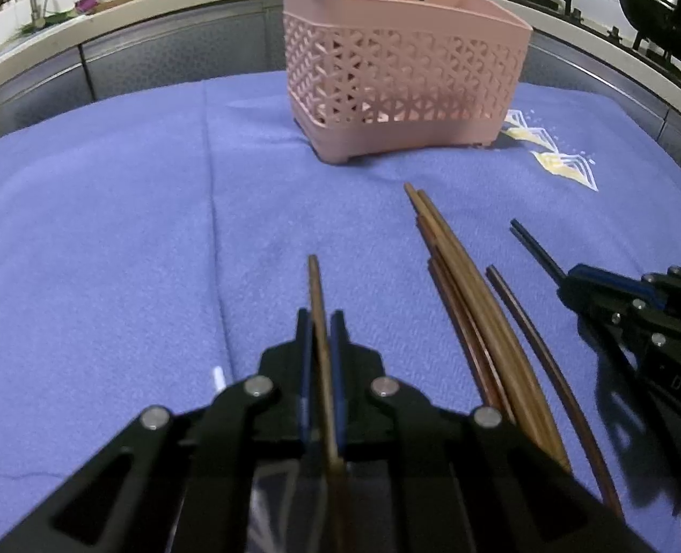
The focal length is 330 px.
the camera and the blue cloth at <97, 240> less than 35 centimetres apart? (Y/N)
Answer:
Y
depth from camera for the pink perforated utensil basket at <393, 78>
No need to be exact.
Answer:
16 centimetres
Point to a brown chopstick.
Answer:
<317, 293>
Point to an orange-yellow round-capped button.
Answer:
not in frame
